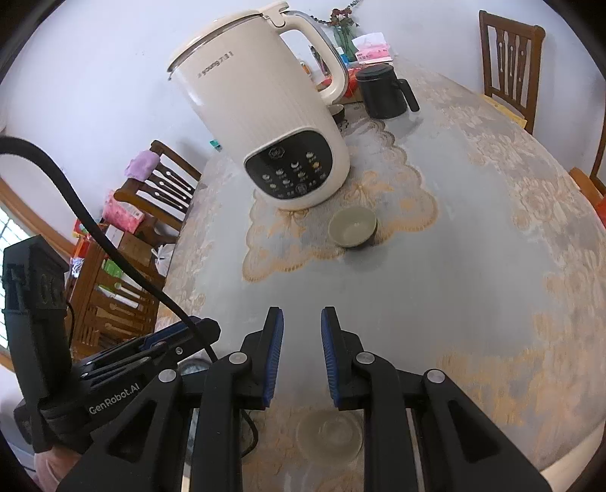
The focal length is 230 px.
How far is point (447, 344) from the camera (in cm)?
17.9
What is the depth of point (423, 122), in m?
0.345
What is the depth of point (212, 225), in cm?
48.1
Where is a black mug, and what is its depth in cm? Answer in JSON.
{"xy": [386, 94], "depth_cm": 35.5}
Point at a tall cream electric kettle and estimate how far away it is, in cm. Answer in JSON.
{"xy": [242, 81], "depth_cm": 19.4}
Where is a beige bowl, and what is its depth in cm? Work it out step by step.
Pixel: (352, 226)
Endpoints: (328, 226), (376, 226)
Size in the image = 376 - 328 = 48 px
True size ≈ 5.8 cm
Depth = focal length * true size / size in the image = 230 * 5.8 / 48 = 27.8 cm
